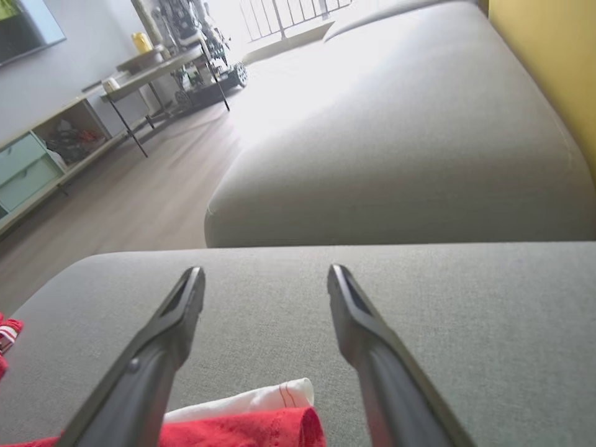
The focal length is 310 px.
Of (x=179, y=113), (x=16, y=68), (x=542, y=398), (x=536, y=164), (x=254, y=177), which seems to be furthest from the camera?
(x=179, y=113)

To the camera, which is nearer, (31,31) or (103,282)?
(103,282)

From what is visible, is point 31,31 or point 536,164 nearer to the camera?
point 536,164

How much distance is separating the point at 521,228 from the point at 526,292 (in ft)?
0.61

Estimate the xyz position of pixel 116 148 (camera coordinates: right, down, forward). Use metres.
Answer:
(-1.659, -0.693, 2.671)

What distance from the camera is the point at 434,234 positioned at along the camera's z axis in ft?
1.35

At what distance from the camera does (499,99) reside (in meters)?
0.49

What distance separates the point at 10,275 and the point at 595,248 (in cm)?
207.2

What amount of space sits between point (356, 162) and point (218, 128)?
1.84 m

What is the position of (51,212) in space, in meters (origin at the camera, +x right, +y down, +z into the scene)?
(-1.730, -0.090, 1.950)

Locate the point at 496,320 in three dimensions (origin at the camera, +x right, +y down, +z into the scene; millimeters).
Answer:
(132, 65, 215)

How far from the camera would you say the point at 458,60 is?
2.115 feet

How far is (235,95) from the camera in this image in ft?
8.72

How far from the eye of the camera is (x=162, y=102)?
2.82 m

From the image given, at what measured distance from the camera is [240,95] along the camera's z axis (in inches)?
102.20

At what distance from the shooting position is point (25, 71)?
2.00 meters

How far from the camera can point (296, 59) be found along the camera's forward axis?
2.95 m

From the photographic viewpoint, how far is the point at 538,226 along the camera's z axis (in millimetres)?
377

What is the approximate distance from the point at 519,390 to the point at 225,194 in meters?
0.48

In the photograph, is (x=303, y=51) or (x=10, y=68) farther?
(x=303, y=51)

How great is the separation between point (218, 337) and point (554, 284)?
0.26m

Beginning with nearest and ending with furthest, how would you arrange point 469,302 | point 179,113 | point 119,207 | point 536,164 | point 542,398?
point 542,398 → point 469,302 → point 536,164 → point 119,207 → point 179,113

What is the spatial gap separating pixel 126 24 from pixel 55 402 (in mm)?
3619
